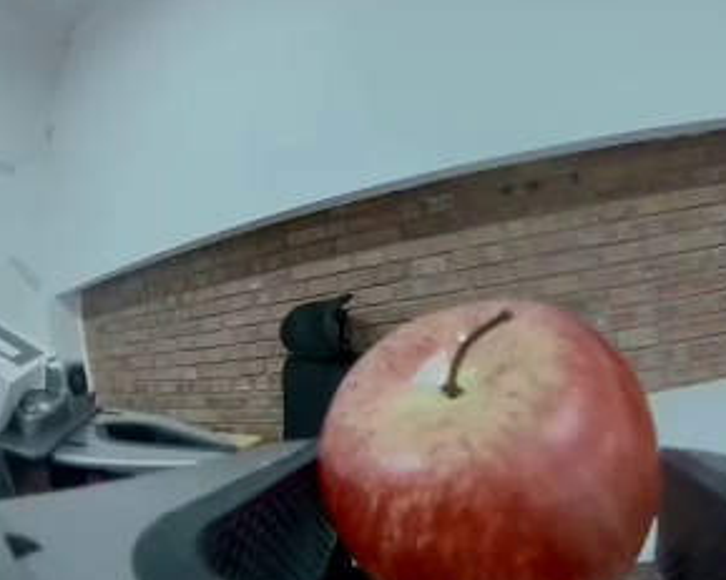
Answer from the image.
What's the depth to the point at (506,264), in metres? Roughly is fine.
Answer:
The point at (506,264) sits about 0.9m away.
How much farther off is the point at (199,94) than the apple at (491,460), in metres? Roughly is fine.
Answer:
1.3m farther.
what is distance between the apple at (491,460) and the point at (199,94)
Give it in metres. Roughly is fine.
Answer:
Best guess: 1.6m.
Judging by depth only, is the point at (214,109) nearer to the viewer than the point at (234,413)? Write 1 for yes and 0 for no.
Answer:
1
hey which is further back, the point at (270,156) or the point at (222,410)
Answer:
That would be the point at (222,410).
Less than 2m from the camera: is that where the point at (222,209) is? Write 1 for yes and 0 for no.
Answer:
1
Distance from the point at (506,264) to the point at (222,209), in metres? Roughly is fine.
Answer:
I get 0.9m.
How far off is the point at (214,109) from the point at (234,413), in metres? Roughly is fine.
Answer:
That's roughly 1.1m.
